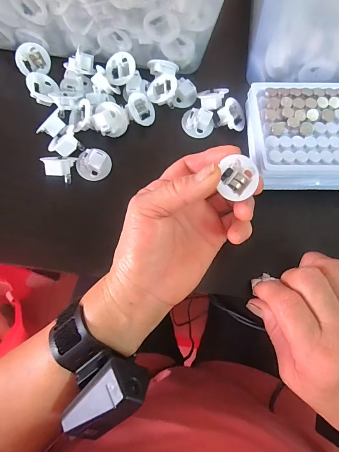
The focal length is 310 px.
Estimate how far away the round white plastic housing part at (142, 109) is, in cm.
31.5
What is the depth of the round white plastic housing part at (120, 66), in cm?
32.2
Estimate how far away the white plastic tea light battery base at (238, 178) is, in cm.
22.9
